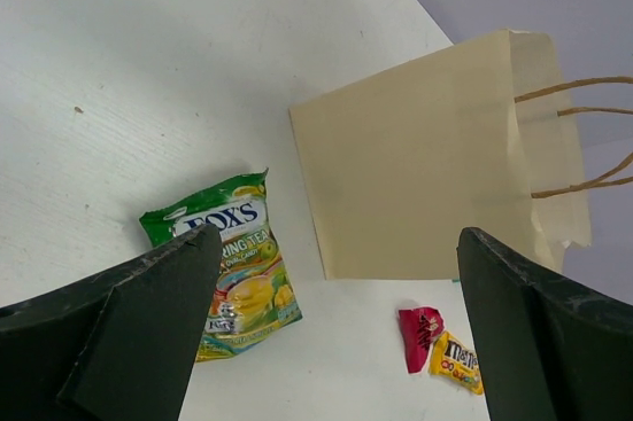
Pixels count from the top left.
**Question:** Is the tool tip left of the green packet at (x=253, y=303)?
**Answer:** no

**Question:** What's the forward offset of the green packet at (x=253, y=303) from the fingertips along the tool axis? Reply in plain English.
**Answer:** Looking down the gripper's axis, the fingertips are behind the green packet at (x=253, y=303) by 3.7 in.

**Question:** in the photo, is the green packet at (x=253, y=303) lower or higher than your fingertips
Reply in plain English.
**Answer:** The green packet at (x=253, y=303) is lower in the photo.

